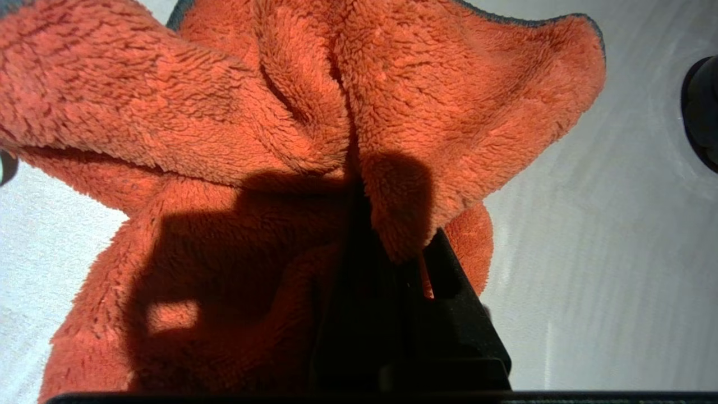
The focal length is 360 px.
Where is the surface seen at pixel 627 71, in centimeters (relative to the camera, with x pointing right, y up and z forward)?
(14.2, 7.1, 19.0)

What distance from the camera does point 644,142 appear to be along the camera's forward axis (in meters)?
0.192

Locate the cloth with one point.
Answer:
[280, 111]

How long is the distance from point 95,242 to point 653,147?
0.263 m

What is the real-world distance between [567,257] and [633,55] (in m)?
0.115

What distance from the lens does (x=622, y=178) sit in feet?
0.619

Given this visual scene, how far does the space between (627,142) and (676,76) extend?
45mm

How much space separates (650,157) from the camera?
193 mm

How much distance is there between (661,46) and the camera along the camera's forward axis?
19.0 centimetres

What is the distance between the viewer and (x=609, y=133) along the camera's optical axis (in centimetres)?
18.9

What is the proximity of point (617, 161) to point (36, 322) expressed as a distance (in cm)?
26.0

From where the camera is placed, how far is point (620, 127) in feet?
0.623

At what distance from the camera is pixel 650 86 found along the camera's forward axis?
19.0 centimetres

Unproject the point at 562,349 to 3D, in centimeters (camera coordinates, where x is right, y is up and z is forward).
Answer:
(9.8, -7.1, 17.4)

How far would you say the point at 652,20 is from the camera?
0.620 feet
